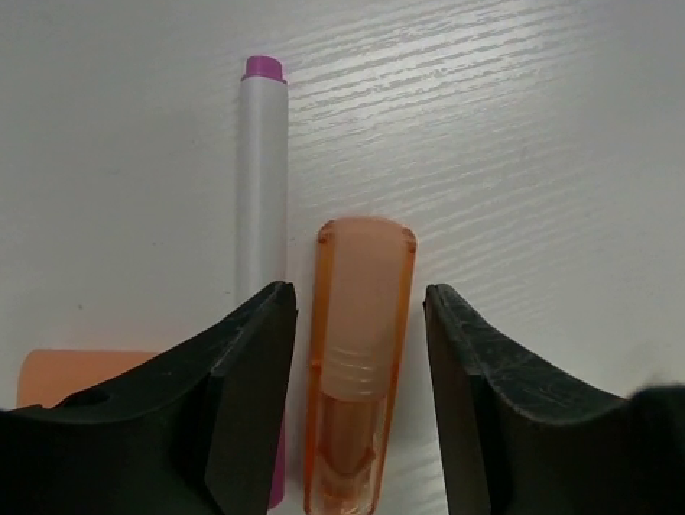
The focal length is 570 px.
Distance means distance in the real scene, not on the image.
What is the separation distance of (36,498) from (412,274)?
0.12 meters

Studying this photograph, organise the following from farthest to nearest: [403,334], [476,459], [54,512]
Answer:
[403,334] → [476,459] → [54,512]

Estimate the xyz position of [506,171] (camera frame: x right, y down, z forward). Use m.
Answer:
(0.048, -0.025, 0.162)

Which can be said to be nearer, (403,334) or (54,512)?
(54,512)

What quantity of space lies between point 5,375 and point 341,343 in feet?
0.29

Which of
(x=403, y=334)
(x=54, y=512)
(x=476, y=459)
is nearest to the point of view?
(x=54, y=512)

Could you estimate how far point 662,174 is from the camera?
0.541 ft

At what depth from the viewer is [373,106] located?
16.0 cm

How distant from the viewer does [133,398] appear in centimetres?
7.7

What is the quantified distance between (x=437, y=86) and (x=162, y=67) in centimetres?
7.7

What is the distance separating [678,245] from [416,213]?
3.22 inches

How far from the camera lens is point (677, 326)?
0.17 metres

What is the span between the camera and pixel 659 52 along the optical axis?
0.16 metres

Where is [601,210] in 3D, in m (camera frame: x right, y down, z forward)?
(0.078, -0.014, 0.164)

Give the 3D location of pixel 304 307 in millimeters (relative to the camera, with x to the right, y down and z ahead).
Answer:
(-10, 14, 159)

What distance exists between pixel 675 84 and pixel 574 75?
3.3 cm

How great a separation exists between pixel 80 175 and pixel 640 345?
0.17m

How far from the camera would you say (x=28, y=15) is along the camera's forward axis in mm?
154

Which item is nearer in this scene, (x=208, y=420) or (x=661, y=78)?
(x=208, y=420)

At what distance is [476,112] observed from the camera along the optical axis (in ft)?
0.53

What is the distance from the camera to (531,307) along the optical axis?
0.534 feet

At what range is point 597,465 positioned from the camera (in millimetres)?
41
